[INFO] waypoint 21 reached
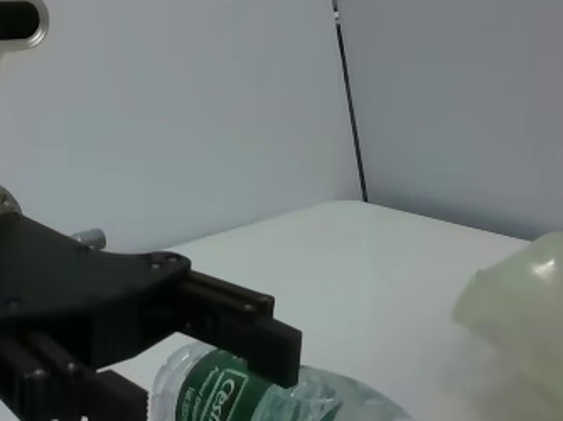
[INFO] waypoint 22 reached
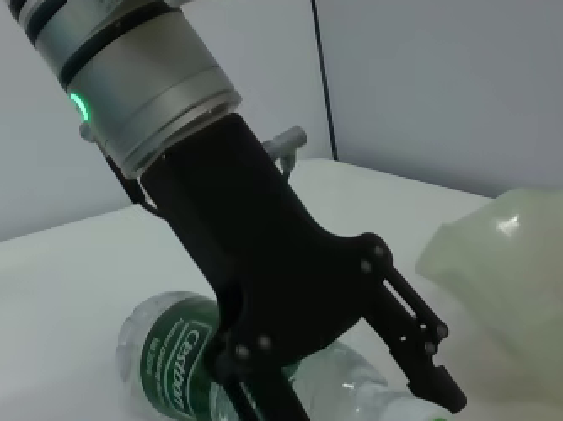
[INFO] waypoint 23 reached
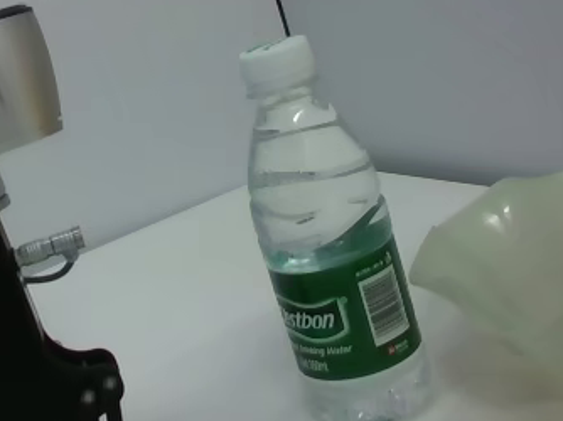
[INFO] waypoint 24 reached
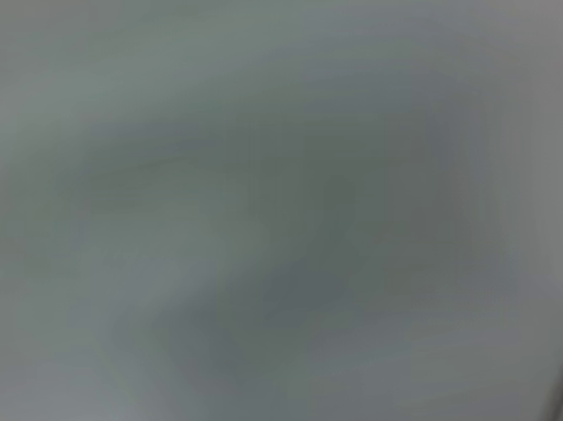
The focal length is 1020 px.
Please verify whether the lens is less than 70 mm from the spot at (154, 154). no
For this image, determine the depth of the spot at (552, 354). The spot at (552, 354) sits 188 mm from the camera.
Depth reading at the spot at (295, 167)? From the viewpoint of this photo, the spot at (295, 167) is 185 mm away.
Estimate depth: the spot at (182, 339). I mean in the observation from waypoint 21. The camera is separated from the spot at (182, 339) by 684 mm.
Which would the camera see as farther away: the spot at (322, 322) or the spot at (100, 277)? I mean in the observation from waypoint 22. In terms of distance to the camera, between the spot at (322, 322) and the spot at (100, 277) the larger belongs to the spot at (100, 277).
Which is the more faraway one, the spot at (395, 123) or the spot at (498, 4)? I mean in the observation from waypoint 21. Comparing the spot at (498, 4) and the spot at (395, 123), the more distant object is the spot at (395, 123).
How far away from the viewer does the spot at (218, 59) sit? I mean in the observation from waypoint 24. The spot at (218, 59) lies at roughly 184 mm from the camera.
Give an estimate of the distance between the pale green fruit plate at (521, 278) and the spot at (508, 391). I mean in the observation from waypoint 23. The pale green fruit plate at (521, 278) and the spot at (508, 391) are 78 mm apart.
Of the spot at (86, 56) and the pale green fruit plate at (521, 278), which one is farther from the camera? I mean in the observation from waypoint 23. Of the pale green fruit plate at (521, 278) and the spot at (86, 56), the one sitting further away is the spot at (86, 56).
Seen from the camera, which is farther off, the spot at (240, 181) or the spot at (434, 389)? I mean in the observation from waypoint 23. Of the spot at (240, 181) and the spot at (434, 389), the one with the larger depth is the spot at (240, 181).
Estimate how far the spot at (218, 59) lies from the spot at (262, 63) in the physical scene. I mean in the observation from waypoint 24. Between the spot at (262, 63) and the spot at (218, 59), the distance is 8 mm.
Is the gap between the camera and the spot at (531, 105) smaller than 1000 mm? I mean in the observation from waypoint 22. yes
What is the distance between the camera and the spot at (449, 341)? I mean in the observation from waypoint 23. The spot at (449, 341) is at a depth of 540 mm.
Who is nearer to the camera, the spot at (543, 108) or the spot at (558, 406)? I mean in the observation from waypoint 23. Measured from the camera, the closer of the spot at (543, 108) and the spot at (558, 406) is the spot at (558, 406).
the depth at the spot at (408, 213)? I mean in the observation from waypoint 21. The estimated depth of the spot at (408, 213) from the camera is 957 mm.
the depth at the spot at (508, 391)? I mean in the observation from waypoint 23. The z-distance from the camera to the spot at (508, 391) is 474 mm.
